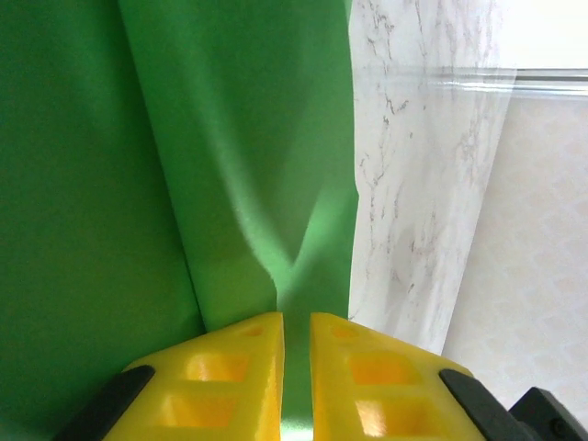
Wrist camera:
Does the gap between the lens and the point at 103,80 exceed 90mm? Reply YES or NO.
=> NO
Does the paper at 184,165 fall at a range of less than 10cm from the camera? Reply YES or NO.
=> YES
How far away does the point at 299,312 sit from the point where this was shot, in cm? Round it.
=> 10cm
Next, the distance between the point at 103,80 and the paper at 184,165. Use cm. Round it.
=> 2cm
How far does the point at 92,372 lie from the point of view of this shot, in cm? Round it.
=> 6cm
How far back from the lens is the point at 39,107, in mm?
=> 46mm
